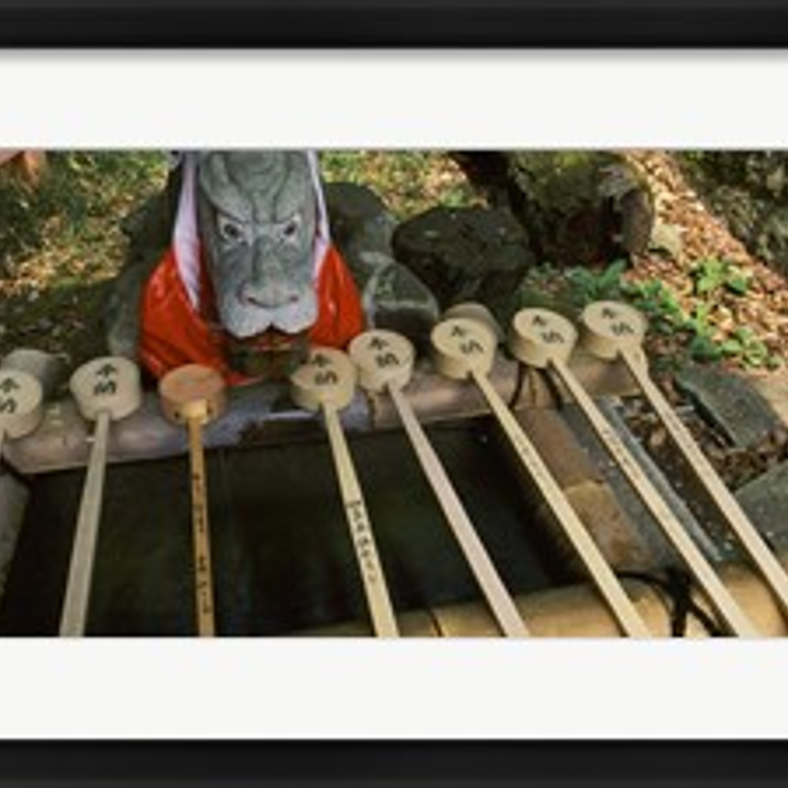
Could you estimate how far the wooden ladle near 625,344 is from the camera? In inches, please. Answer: 40.6
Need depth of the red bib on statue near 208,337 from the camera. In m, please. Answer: 1.256
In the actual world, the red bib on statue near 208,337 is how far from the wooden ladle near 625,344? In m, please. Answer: 0.479
